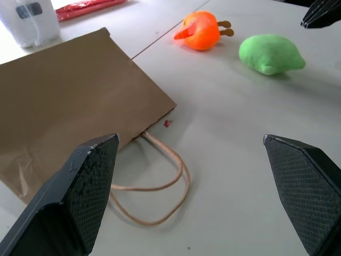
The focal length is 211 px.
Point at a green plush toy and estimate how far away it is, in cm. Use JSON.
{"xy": [270, 54], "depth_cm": 33.5}
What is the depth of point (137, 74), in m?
0.292
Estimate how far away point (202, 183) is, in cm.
22.4
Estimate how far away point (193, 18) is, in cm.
40.8
